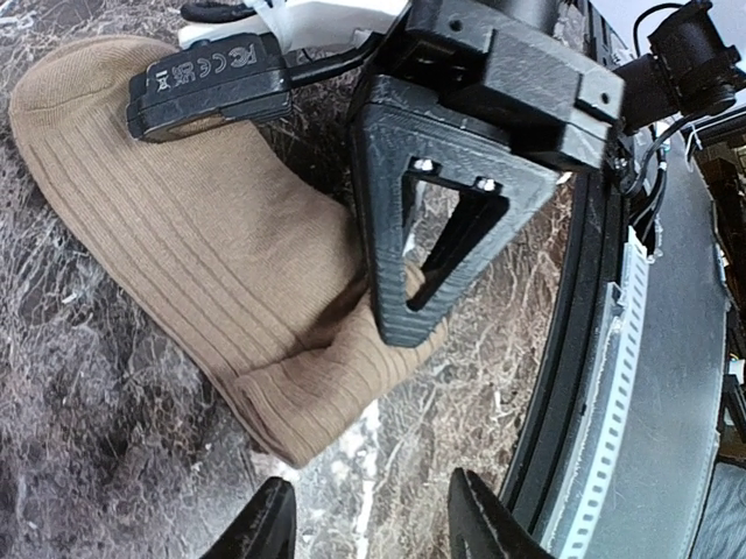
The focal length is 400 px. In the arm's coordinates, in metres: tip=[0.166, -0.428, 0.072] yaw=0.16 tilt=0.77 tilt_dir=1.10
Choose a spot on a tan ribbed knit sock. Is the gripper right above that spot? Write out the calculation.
Tan ribbed knit sock: at (241, 261)
Where the gripper would land: (312, 457)
Error right in the image ≈ -0.022 m
Error up in the image ≈ 0.069 m
Image right, in the arm's axes = (cos(yaw), sin(yaw)) = (cos(0.16), sin(0.16)) = (0.987, 0.159)
Image up, in the arm's axes = (-sin(yaw), cos(yaw)) = (-0.159, 0.987)
Move = error right × image right + error up × image up = -0.022 × (0.987, 0.159) + 0.069 × (-0.159, 0.987) = (-0.033, 0.065) m
New position = tip + move = (0.166, -0.428) + (-0.033, 0.065) = (0.133, -0.363) m
Distance to move = √((-0.033)² + 0.065²) = 0.073 m
Lined up (within 0.02 m)? 0.073 ≥ 0.02, so no
